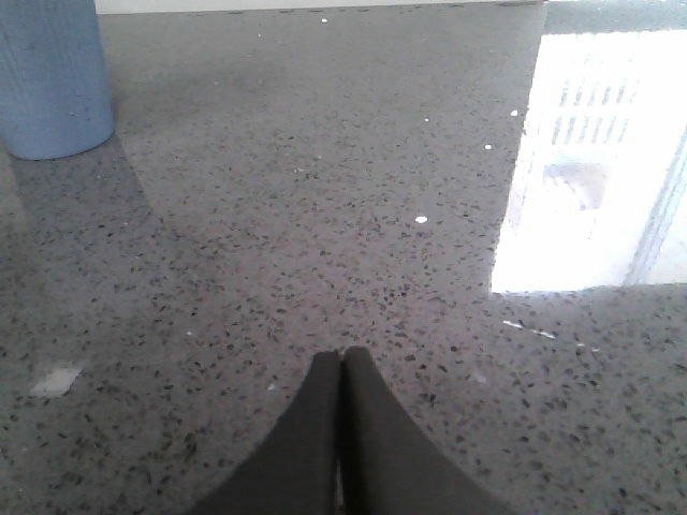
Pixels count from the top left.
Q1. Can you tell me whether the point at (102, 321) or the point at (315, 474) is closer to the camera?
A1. point at (315, 474)

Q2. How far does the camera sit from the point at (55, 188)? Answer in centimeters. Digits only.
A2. 25.9

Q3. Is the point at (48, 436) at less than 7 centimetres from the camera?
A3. no

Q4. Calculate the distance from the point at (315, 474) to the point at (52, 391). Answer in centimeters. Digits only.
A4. 12.9

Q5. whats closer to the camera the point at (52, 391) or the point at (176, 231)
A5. point at (52, 391)

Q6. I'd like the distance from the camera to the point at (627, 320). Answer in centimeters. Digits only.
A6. 17.9

